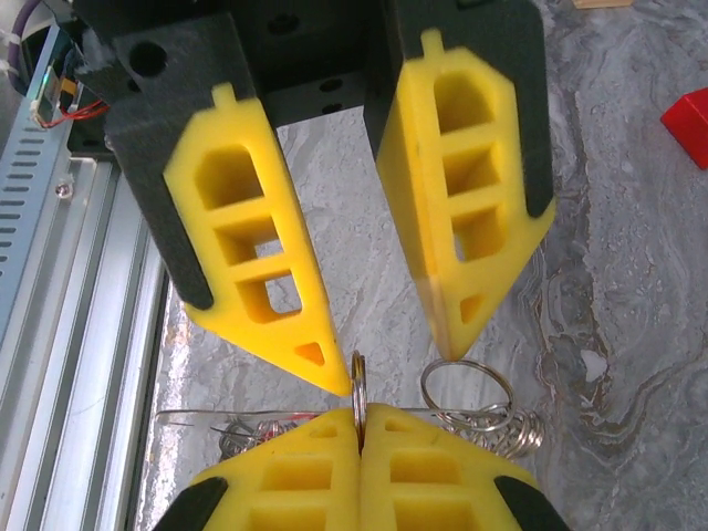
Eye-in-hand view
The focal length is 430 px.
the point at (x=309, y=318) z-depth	3.3 inches
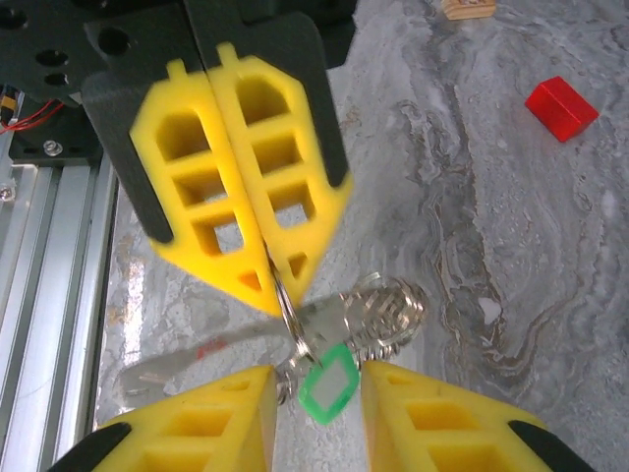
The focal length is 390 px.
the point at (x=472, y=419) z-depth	2.6 inches
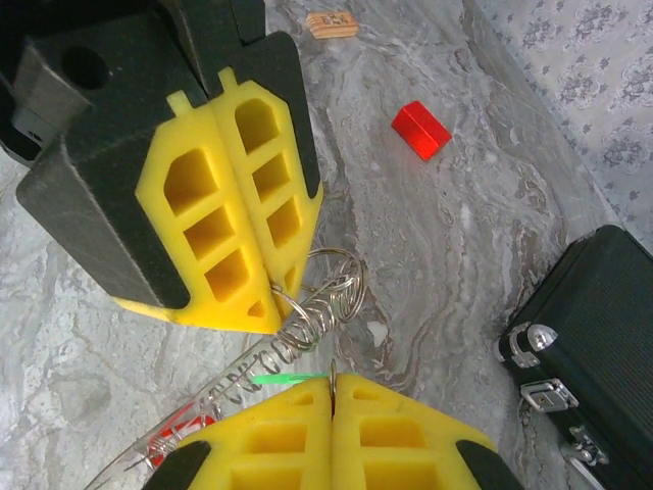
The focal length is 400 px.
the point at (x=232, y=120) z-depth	3.1 inches
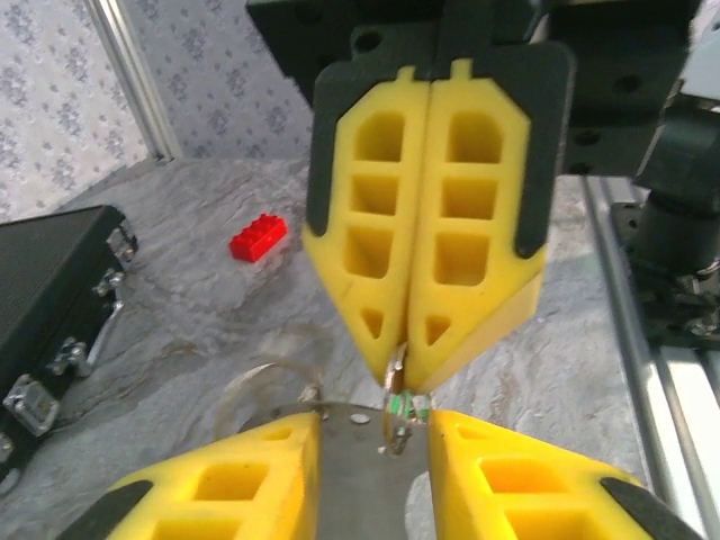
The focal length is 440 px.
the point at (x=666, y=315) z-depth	13.3 inches
